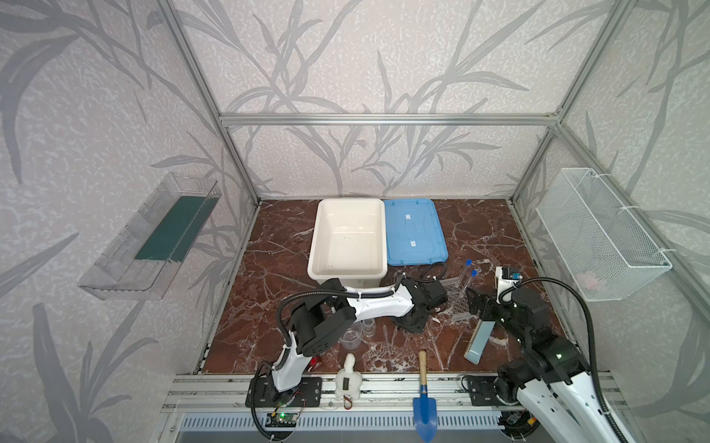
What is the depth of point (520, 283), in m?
0.64
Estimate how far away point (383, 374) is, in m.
0.79
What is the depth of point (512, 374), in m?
0.66
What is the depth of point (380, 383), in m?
0.78
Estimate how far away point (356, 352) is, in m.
0.83
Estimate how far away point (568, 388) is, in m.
0.49
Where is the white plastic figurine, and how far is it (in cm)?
(348, 381), 73.7 cm
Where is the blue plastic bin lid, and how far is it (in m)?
(421, 241), 1.080 m
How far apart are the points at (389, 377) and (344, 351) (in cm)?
15.2
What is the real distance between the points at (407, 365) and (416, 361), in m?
0.03
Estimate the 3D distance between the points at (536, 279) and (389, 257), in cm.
51.3
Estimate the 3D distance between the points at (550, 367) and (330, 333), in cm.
42.1
